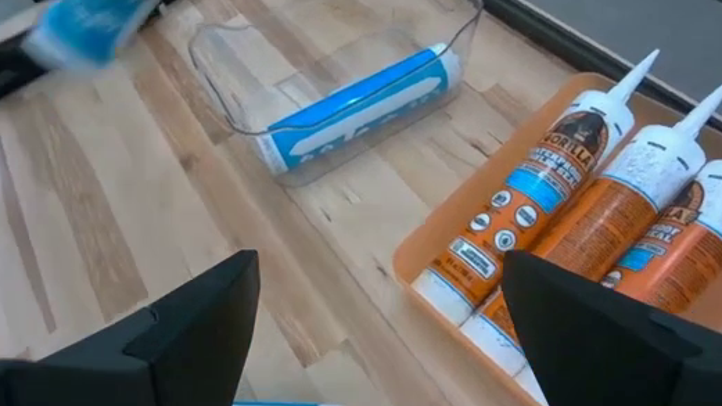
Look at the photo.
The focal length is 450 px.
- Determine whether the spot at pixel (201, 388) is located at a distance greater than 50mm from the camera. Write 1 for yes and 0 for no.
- 1
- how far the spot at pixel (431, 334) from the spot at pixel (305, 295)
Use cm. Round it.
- I'd say 11cm.
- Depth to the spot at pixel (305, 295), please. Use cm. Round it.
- Maybe 40cm.
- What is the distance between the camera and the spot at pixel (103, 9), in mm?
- It's about 237mm away.
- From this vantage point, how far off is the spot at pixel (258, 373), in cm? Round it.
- Maybe 37cm.
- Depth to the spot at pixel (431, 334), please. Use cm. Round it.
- It's 37cm away.
